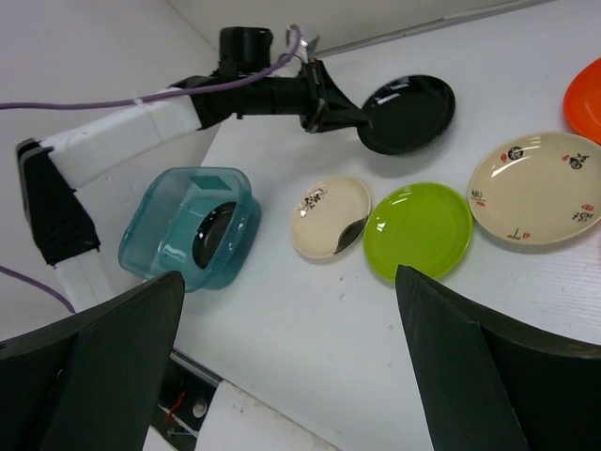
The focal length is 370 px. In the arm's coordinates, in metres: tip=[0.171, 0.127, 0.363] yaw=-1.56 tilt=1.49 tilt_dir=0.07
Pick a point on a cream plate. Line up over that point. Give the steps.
Cream plate: at (535, 190)
Going straight down, the gripper lands at: (486, 399)
Error right in the image ≈ 0.118 m
Error up in the image ≈ 0.220 m
Image right, in the arm's axes = (cos(yaw), sin(yaw)) = (cos(-1.56), sin(-1.56)) = (0.011, -1.000)
Image up, in the arm's axes = (-sin(yaw), cos(yaw)) = (1.000, 0.011)
Move = error right × image right + error up × image up = 0.118 × (0.011, -1.000) + 0.220 × (1.000, 0.011) = (0.221, -0.116) m
New position = tip + move = (0.171, 0.127) + (0.221, -0.116) = (0.392, 0.011) m
Length of the move = √(0.221² + (-0.116)²) = 0.250 m
Lined up before the move (within 0.02 m)? 0.250 ≥ 0.02, so no
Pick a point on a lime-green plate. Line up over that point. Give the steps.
Lime-green plate: at (418, 229)
Going straight down, the gripper lands at: (486, 399)
Error right in the image ≈ -0.028 m
Error up in the image ≈ 0.217 m
Image right, in the arm's axes = (cos(yaw), sin(yaw)) = (cos(-1.56), sin(-1.56)) = (0.011, -1.000)
Image up, in the arm's axes = (-sin(yaw), cos(yaw)) = (1.000, 0.011)
Move = error right × image right + error up × image up = -0.028 × (0.011, -1.000) + 0.217 × (1.000, 0.011) = (0.217, 0.030) m
New position = tip + move = (0.171, 0.127) + (0.217, 0.030) = (0.388, 0.157) m
Length of the move = √(0.217² + 0.030²) = 0.219 m
Lined up before the move (within 0.02 m)? 0.219 ≥ 0.02, so no
